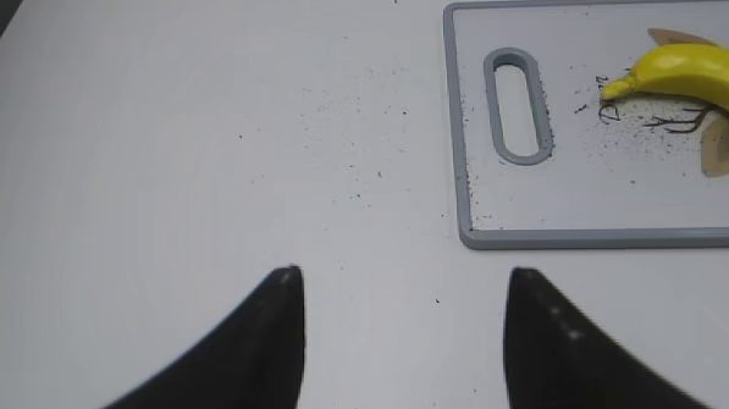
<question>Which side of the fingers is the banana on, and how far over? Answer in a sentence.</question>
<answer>I'd say 0.210 metres right.</answer>
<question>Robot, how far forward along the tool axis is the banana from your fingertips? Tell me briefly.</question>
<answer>0.294 metres ahead.</answer>
